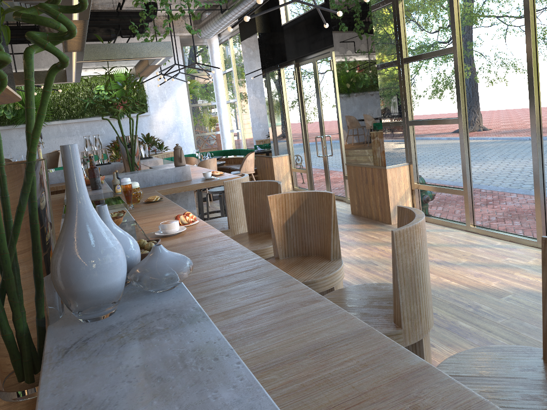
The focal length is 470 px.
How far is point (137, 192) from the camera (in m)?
3.625
